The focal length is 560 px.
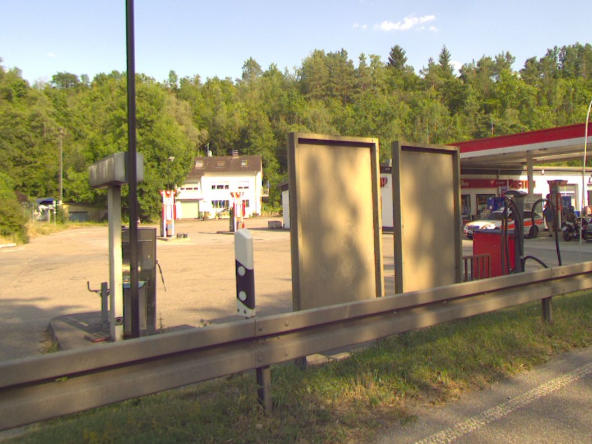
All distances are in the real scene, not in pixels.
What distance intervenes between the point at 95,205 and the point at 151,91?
14904mm

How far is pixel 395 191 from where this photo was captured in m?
6.18

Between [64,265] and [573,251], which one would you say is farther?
[573,251]

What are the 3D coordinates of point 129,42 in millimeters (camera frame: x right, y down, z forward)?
(-1333, -1383, 4375)

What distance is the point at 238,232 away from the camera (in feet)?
11.9

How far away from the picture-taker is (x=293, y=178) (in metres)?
5.17

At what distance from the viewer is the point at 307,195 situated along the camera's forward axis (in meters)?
5.33

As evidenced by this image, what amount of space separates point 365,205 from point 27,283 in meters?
11.6

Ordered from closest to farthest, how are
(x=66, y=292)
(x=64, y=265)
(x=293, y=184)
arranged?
(x=293, y=184) → (x=66, y=292) → (x=64, y=265)

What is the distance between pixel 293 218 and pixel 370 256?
117cm

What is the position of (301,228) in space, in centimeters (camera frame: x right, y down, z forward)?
(5, 5, 514)

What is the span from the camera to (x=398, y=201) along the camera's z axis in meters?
6.25

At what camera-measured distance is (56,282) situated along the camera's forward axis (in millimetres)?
14717

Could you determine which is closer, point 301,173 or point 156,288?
point 301,173

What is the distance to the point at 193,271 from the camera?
16.7 meters

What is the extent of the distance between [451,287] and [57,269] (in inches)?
485

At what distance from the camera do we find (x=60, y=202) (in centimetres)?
5850

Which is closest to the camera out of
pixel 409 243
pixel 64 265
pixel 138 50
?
pixel 138 50

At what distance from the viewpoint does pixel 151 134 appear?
65470 millimetres

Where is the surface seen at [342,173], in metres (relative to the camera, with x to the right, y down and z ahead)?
(0.48, -0.48, 5.67)

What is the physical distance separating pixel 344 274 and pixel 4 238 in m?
27.0

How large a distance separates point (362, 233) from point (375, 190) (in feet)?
1.63

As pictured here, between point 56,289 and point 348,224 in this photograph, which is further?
point 56,289
